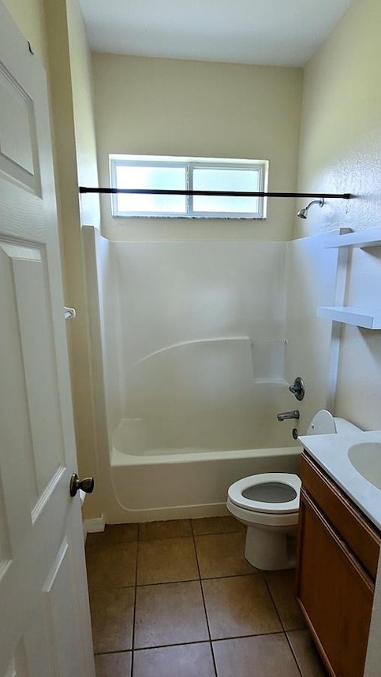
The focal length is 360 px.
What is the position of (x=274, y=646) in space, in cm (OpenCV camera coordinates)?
(34, 125, 139)

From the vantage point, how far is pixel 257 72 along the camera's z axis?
2.49m

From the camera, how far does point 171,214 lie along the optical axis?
8.62 ft

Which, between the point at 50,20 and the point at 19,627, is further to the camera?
the point at 50,20

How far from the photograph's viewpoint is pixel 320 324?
2180 mm

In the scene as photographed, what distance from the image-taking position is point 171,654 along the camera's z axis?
1.37 meters

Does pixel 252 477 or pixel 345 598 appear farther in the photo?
pixel 252 477

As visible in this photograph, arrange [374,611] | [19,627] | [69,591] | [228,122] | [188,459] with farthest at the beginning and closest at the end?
1. [228,122]
2. [188,459]
3. [69,591]
4. [374,611]
5. [19,627]

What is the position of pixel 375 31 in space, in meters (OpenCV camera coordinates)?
(0.82, -1.35, 1.71)

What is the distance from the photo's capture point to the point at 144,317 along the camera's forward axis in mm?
2677

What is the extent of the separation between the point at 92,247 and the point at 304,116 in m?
1.72

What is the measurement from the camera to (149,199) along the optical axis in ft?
8.59

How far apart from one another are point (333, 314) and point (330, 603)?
119cm

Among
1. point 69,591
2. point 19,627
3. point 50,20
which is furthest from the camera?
point 50,20

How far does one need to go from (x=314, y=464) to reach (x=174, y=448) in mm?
1562

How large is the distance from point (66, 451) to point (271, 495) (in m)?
1.37

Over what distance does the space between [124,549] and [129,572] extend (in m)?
0.17

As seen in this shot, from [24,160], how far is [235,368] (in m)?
2.18

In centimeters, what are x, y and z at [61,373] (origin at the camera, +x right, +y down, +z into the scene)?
(-34, 10, 97)

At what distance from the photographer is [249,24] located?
208 cm

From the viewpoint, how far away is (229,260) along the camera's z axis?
2.69 metres

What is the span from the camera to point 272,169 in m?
2.63
